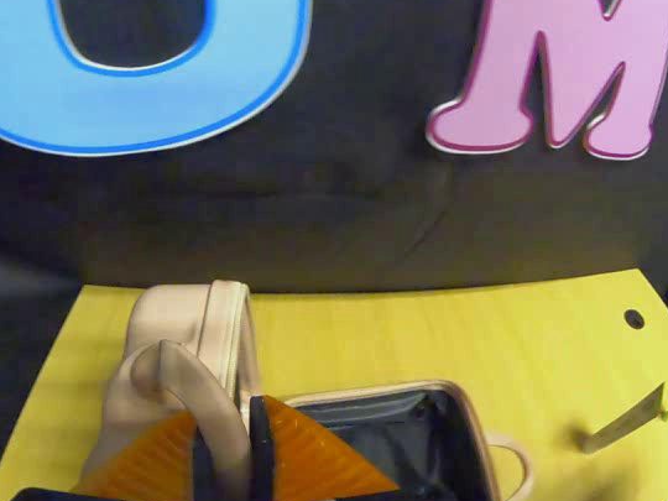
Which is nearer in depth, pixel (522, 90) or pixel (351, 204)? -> Of the two, pixel (522, 90) and pixel (351, 204), the one nearest the camera is pixel (522, 90).
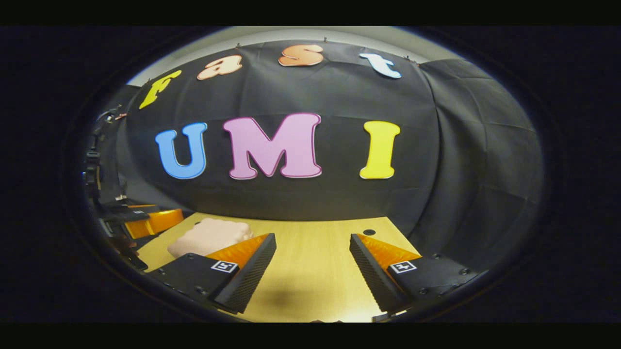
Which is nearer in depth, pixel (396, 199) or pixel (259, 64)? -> Of the two, pixel (396, 199) and pixel (259, 64), the one nearest the camera is pixel (259, 64).
